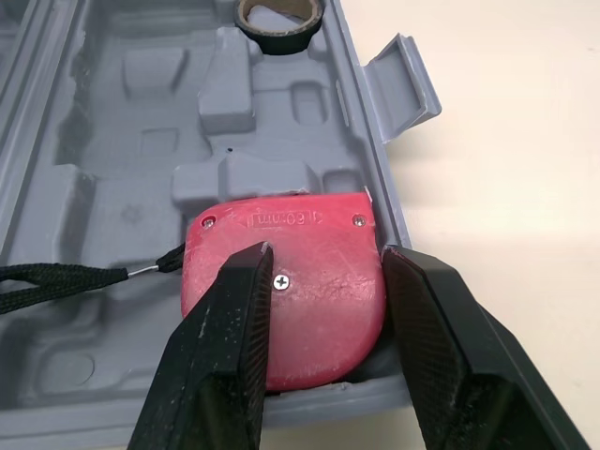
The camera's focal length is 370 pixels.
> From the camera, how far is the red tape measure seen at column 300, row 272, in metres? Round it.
0.10 m
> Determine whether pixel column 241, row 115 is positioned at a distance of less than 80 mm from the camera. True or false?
false
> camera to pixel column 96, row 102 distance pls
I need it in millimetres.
150 mm
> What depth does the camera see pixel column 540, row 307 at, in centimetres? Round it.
12 cm
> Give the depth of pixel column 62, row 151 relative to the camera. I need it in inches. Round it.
5 in
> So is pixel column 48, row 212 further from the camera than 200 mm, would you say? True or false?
false
